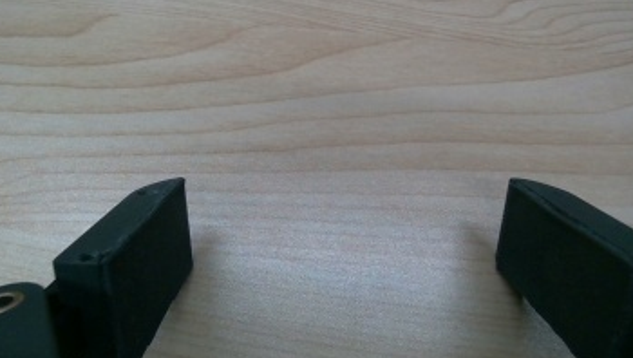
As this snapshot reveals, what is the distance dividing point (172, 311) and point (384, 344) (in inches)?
2.05

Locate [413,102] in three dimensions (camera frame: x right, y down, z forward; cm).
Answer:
(3.1, -2.5, 12.8)

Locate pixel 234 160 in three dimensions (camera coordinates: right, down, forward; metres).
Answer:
(-0.025, -0.006, 0.117)

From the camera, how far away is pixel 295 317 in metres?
0.096

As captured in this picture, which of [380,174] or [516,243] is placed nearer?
[516,243]

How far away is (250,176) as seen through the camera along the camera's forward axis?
11.4cm

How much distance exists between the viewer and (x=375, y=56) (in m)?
0.137

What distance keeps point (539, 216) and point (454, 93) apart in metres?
0.064

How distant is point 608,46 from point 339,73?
0.098m

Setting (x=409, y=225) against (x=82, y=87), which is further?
(x=82, y=87)

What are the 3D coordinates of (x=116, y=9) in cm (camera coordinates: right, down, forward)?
(-7.6, -6.4, 14.7)

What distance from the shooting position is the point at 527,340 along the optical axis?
9.4 cm

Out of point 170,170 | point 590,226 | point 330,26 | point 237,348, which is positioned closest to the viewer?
point 590,226

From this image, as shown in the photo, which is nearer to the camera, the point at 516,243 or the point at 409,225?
the point at 516,243

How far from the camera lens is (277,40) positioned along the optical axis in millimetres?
141

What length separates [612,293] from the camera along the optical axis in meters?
0.063

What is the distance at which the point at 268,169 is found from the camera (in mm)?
116

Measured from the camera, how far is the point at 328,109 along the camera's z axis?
0.126 m

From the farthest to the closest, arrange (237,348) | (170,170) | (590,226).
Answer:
(170,170)
(237,348)
(590,226)

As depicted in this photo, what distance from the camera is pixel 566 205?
76 mm

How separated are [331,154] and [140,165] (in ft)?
0.187

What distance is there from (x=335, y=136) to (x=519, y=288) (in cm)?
6.4

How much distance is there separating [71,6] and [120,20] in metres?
0.022
